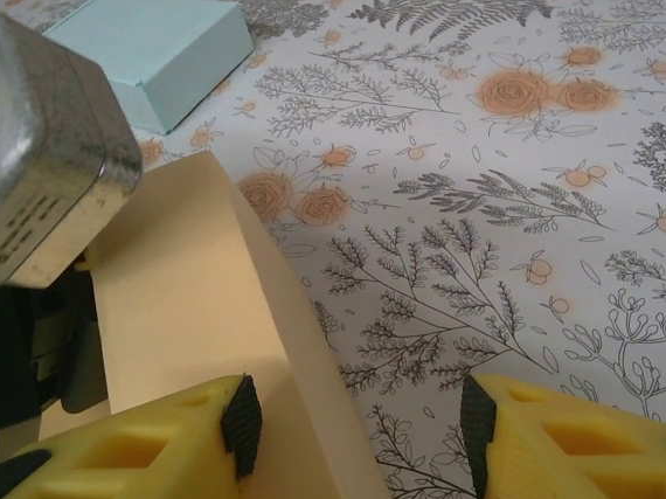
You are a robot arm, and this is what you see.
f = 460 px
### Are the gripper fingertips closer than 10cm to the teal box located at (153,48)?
nope

